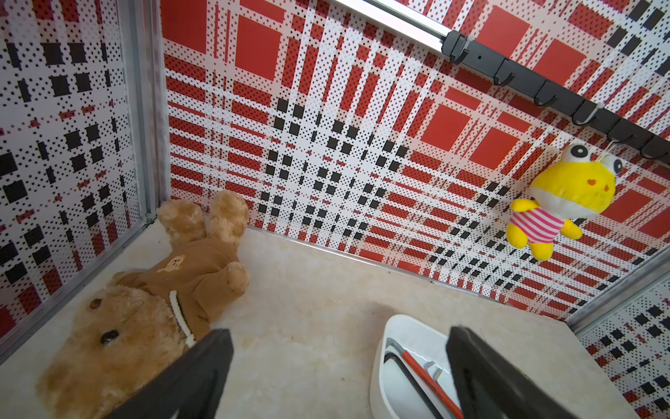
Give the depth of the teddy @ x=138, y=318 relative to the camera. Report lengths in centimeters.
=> 25.1
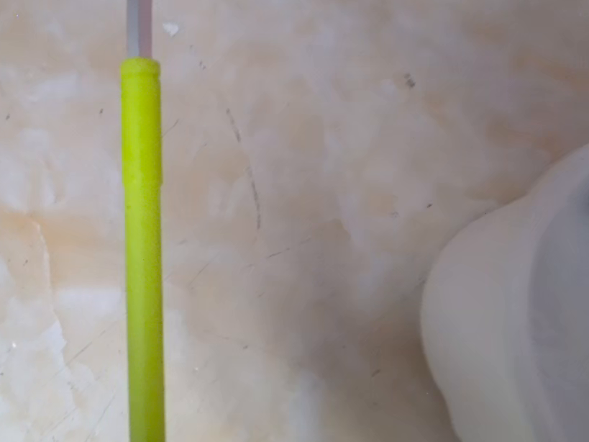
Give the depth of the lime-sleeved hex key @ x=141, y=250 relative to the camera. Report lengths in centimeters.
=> 8.7
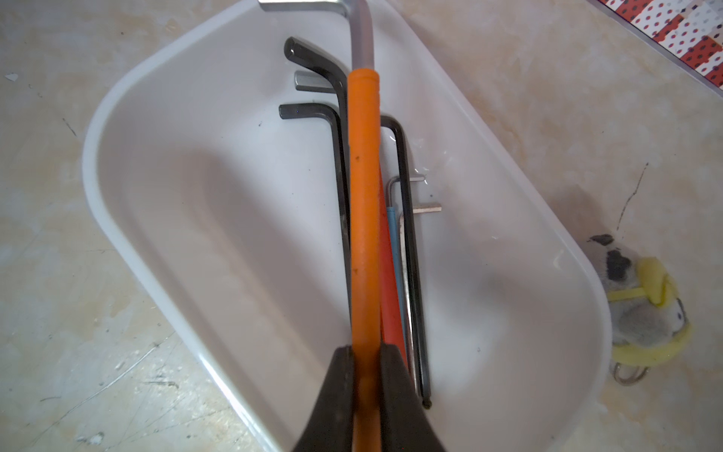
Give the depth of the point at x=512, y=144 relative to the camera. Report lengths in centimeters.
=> 21.2
